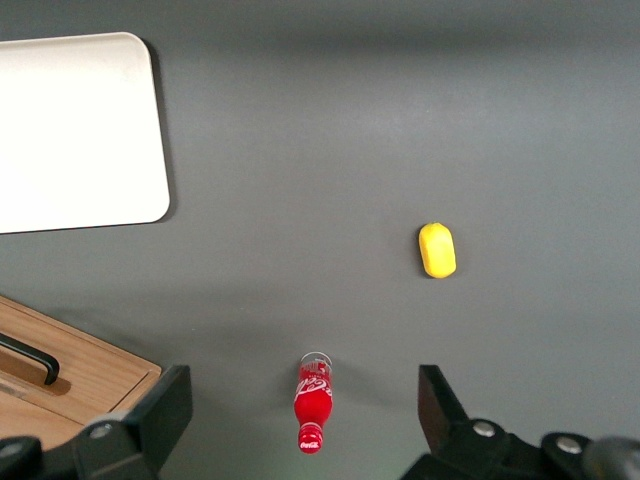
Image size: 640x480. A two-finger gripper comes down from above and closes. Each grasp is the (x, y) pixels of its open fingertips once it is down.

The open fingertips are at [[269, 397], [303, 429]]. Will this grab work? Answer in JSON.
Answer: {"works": false, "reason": "finger_hits_object"}

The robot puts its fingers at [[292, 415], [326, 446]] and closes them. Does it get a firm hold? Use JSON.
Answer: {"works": true}

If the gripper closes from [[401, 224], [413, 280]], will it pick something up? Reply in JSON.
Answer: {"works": false, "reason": "misses"}

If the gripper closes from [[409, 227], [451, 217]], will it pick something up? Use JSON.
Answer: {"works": false, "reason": "slips"}

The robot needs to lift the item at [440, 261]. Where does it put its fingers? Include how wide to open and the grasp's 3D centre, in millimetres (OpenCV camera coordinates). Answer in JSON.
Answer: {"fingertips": [[412, 252], [454, 245]], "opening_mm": 65, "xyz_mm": [165, 12, 584]}

